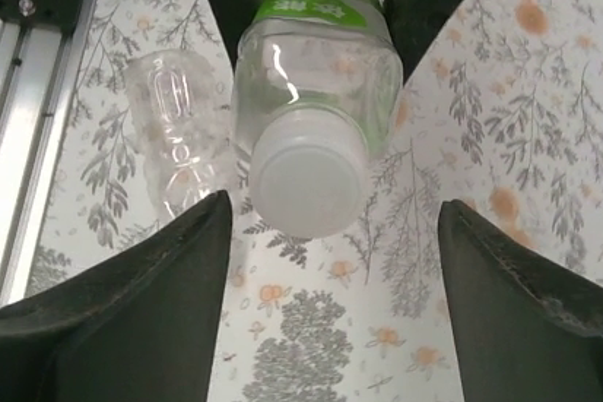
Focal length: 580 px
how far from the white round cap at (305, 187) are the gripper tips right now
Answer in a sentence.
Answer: The gap from the gripper tips to the white round cap at (305, 187) is around 10 mm.
